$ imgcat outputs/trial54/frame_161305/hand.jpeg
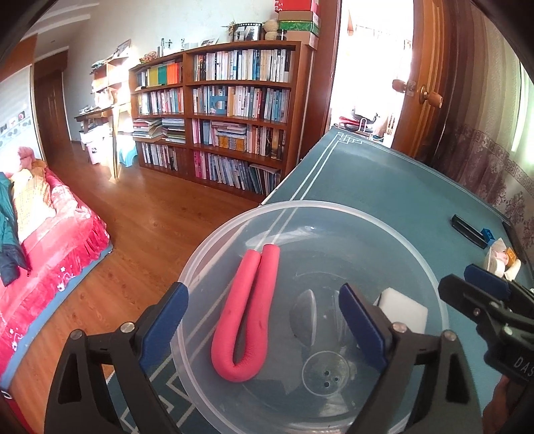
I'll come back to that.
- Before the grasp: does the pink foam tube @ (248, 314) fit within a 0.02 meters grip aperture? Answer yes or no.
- no
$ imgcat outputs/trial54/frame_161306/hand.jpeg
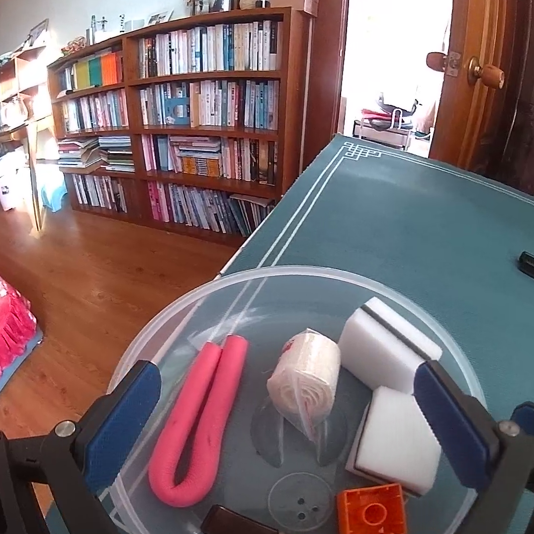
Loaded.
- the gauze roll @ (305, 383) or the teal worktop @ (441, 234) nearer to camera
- the gauze roll
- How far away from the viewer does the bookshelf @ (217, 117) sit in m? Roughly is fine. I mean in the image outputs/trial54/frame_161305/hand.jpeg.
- 1.21 meters
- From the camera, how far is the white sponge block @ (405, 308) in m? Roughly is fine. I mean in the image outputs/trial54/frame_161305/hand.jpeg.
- 0.13 meters
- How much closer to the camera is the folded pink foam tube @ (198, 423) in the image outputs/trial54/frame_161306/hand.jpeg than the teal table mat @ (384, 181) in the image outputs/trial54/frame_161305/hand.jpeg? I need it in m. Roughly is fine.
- 0.17 meters
